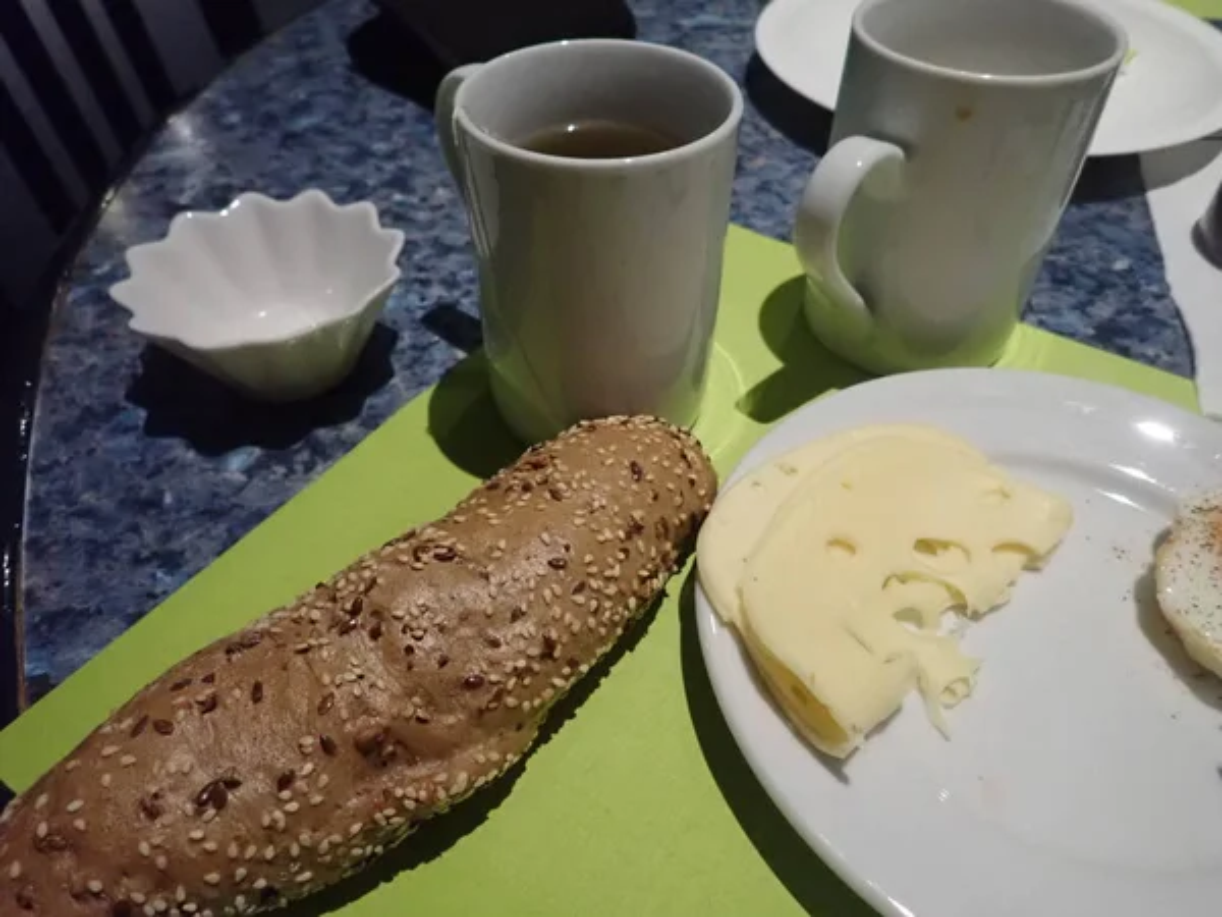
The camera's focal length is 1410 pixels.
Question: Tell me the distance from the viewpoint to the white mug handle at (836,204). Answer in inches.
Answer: 17 in from the camera.

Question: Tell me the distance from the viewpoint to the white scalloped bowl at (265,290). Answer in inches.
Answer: 20 in from the camera.

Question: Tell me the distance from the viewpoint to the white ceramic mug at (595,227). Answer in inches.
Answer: 16 in from the camera.

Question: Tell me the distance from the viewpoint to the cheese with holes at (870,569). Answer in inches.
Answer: 16 in from the camera.

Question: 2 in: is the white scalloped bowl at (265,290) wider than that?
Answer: Yes.

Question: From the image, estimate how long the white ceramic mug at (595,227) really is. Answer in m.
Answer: That's around 0.11 m.

